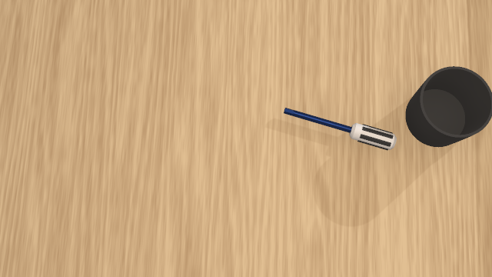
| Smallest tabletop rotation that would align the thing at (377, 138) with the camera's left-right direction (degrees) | 17 degrees |
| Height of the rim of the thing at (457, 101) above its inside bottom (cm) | 5.9 centimetres |
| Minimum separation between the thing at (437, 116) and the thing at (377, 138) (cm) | 2.0 centimetres |
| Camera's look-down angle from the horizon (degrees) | 78 degrees |
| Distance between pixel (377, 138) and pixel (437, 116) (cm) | 7.5 centimetres |
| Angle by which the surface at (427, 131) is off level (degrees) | 88 degrees |
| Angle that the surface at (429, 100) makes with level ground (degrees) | 0 degrees |
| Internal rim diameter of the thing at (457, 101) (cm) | 6.7 centimetres |
